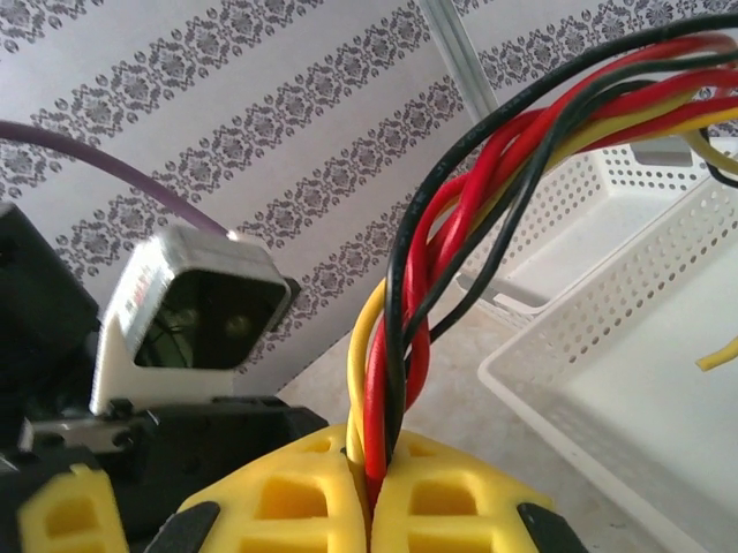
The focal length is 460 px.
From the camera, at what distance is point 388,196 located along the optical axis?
2.672ft

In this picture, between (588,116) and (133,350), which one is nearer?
(588,116)

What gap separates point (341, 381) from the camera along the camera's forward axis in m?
0.655

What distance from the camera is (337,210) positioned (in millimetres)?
780

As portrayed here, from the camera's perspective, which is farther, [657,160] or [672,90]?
[657,160]

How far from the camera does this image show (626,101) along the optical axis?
0.081 metres

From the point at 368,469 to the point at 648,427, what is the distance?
37.8cm

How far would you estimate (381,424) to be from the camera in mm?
74

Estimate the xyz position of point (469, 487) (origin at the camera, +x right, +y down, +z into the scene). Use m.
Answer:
(0.015, 0.032, 0.069)

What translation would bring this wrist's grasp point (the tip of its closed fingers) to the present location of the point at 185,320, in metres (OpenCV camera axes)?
(-0.061, -0.022, 0.056)

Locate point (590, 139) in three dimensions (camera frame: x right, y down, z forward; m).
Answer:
(0.041, -0.026, 0.083)

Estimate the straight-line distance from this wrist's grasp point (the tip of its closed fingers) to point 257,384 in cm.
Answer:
72.8

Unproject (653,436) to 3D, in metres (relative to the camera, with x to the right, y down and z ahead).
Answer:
(0.225, 0.123, 0.356)

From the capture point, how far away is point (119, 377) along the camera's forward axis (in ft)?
0.516

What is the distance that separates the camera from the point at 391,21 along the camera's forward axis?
0.749 metres

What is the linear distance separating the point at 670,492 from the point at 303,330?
22.97 inches

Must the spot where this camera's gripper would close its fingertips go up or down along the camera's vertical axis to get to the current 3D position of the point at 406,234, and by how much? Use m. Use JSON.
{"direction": "up", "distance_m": 0.043}

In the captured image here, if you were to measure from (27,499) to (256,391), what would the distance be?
699 millimetres

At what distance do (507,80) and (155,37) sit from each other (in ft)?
1.820

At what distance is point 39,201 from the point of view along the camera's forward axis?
0.602m

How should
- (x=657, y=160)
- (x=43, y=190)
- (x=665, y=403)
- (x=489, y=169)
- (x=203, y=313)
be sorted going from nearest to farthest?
1. (x=489, y=169)
2. (x=203, y=313)
3. (x=665, y=403)
4. (x=657, y=160)
5. (x=43, y=190)

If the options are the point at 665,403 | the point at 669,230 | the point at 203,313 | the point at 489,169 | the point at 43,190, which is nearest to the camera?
the point at 489,169

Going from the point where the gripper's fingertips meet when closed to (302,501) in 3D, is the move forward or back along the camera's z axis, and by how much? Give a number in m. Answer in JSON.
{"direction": "back", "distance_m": 0.021}

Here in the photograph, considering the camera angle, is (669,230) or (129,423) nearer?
(129,423)

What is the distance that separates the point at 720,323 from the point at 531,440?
198 mm

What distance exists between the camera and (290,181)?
73.6 centimetres

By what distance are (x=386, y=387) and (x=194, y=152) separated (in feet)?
2.232
